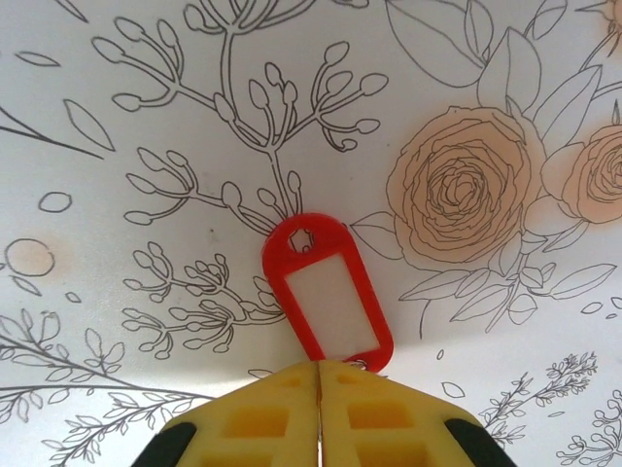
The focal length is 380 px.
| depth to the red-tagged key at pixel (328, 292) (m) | 0.09 |
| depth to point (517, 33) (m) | 0.08 |
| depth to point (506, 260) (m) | 0.10 |
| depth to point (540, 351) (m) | 0.11 |
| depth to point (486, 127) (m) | 0.09 |
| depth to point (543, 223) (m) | 0.10 |
